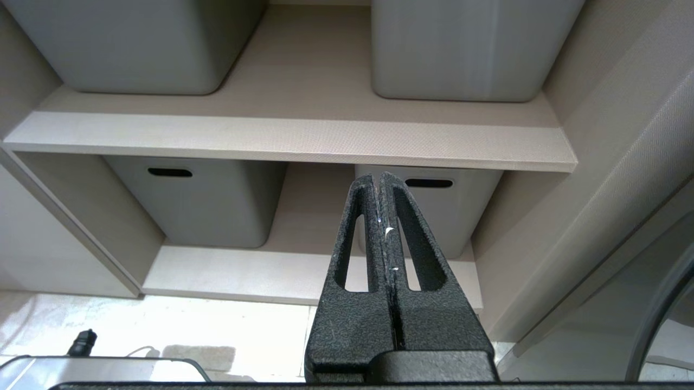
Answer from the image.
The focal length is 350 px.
What's the straight distance from point (557, 291) over to point (317, 23) in cm?
61.4 cm
I'd like the distance from the camera to point (480, 191). (Unit: cm)
59.9 cm
Say how far point (482, 165) is from point (269, 303). (Unit: cm)
53.9 cm
Find the depth of point (244, 59). (Unit: cm)
56.7 cm
